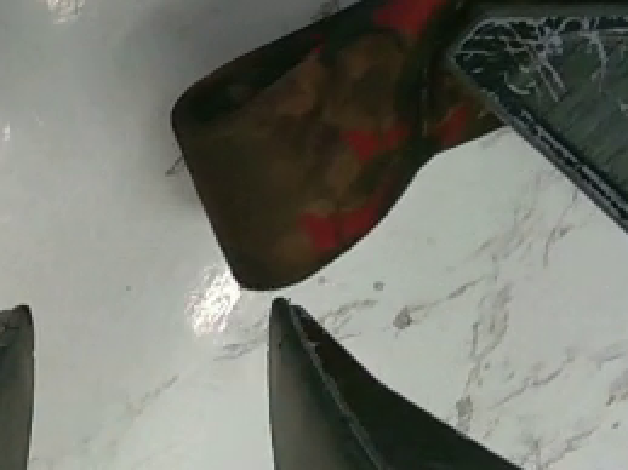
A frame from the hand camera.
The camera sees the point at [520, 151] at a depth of 9.2 inches.
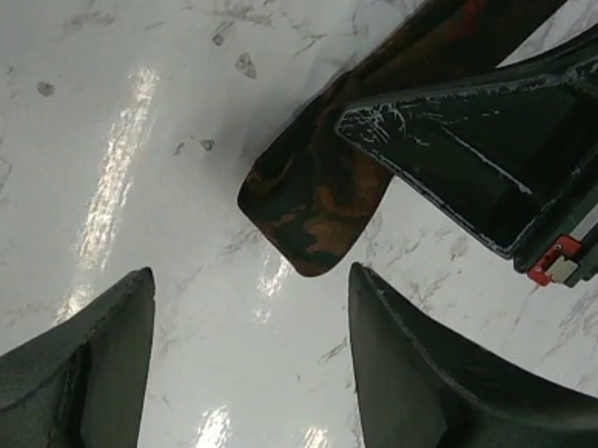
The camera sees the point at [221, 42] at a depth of 8.7 inches.
